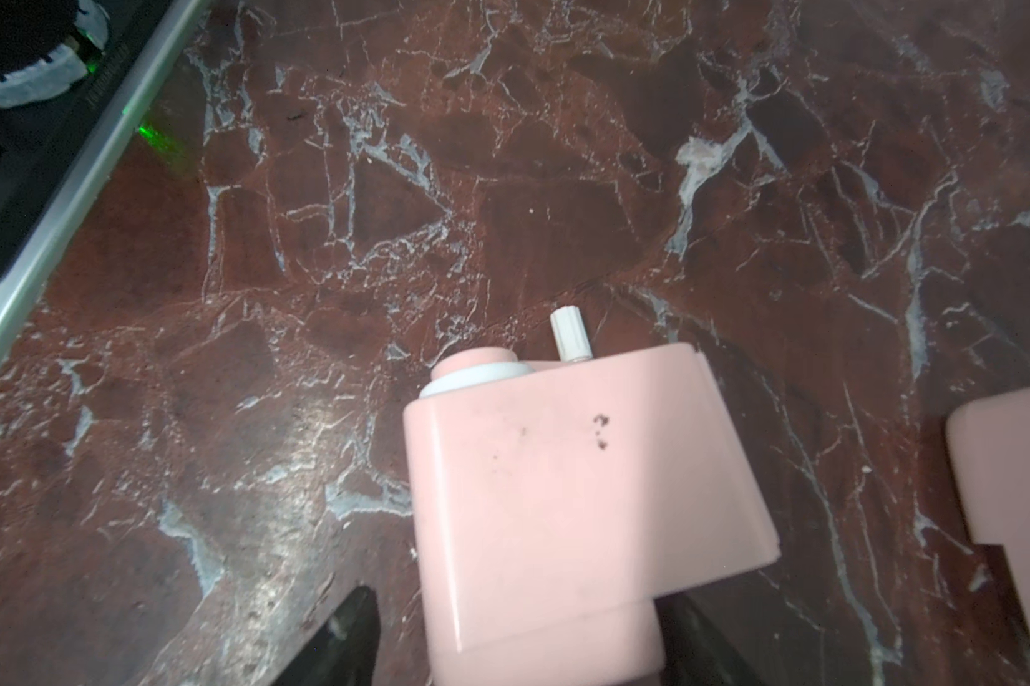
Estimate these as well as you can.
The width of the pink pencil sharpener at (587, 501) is 3.0 in.
